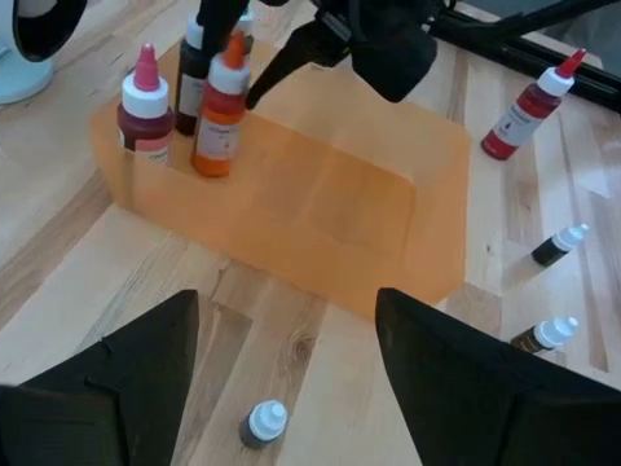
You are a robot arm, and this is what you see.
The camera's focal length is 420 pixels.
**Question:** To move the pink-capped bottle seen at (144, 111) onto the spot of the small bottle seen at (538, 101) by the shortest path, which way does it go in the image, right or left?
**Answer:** Right

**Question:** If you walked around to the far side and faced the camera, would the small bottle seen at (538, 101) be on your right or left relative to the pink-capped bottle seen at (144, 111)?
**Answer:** Left

